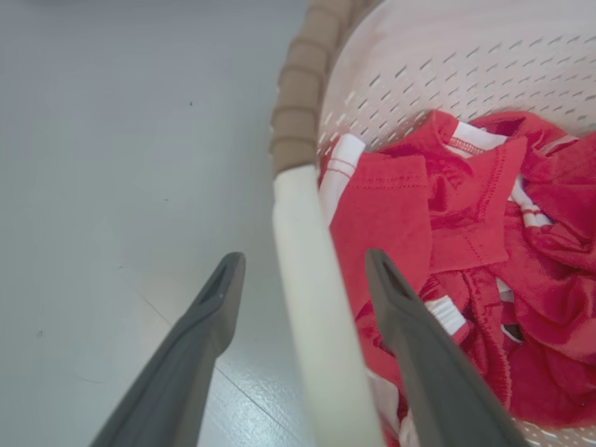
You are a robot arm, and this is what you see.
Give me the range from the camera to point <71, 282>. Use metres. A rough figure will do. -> 0.18 metres
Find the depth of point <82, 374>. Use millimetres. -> 174 millimetres
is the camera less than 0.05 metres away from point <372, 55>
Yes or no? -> No
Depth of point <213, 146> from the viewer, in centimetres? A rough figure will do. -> 20 centimetres
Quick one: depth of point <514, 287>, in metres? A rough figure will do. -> 0.16 metres
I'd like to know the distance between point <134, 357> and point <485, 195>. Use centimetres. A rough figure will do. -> 22 centimetres
